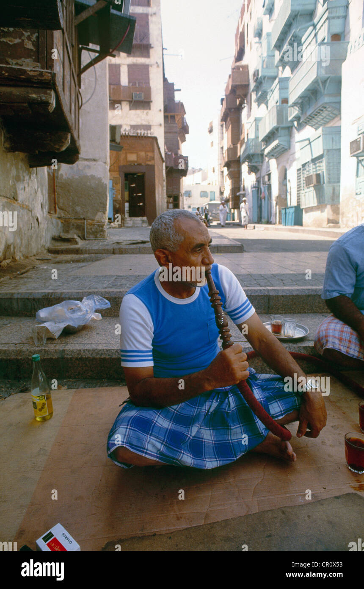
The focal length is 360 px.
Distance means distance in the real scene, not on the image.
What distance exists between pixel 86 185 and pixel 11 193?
137 inches

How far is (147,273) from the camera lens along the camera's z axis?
4.93 metres

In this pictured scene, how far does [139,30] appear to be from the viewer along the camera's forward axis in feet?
79.7

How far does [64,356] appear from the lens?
9.77 feet

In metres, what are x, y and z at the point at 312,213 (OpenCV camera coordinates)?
(6.65, -4.12, 18.25)

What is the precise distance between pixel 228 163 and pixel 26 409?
4039cm

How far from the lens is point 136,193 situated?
20359 millimetres

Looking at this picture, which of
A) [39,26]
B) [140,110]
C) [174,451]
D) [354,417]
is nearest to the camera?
[174,451]

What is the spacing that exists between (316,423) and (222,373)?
2.26ft

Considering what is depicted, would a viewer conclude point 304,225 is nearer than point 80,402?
No

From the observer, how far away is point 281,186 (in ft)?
78.9

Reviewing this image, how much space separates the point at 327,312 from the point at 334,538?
9.23 feet

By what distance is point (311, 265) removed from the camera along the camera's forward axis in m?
5.76

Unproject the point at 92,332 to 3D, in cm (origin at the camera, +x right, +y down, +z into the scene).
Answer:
(-85, 36, 339)

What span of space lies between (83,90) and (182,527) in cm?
908

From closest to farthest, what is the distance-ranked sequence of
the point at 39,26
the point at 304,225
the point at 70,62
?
the point at 39,26 → the point at 70,62 → the point at 304,225

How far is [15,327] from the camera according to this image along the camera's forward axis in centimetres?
350

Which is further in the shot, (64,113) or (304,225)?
(304,225)

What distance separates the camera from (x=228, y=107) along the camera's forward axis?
37.0 m

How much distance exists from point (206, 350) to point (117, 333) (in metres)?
1.57

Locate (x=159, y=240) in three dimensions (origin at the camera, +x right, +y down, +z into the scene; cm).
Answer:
(-11, -27, 176)

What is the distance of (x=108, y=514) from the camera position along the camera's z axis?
1676mm

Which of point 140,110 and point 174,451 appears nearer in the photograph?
point 174,451
